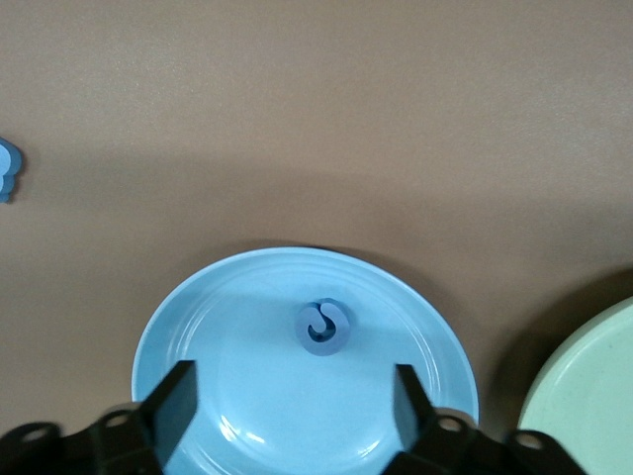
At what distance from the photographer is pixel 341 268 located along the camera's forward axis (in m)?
0.202

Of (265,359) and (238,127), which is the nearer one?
(238,127)

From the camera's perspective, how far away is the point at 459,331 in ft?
0.723

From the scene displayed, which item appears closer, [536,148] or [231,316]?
[536,148]

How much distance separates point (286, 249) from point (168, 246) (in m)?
0.081

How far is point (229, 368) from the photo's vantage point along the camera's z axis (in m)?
0.236

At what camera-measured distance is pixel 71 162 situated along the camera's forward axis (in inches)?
8.73

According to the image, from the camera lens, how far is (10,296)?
0.810ft

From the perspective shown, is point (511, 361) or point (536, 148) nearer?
point (536, 148)

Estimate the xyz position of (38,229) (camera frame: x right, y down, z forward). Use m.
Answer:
(-0.173, -0.008, 0.234)

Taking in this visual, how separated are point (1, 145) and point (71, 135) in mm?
39

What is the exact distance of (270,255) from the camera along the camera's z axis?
198 mm

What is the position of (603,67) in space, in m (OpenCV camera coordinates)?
(0.137, -0.084, 0.183)

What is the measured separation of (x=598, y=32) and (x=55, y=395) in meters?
0.383

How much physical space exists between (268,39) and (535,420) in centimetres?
24.8

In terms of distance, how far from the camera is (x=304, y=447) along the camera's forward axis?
243 millimetres

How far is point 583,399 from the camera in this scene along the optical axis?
8.41 inches

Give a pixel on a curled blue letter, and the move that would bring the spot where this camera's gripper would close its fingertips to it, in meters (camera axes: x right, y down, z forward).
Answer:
(324, 327), offset (0.013, -0.014, 0.052)

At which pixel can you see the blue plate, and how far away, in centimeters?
(246, 396), 23.9 centimeters
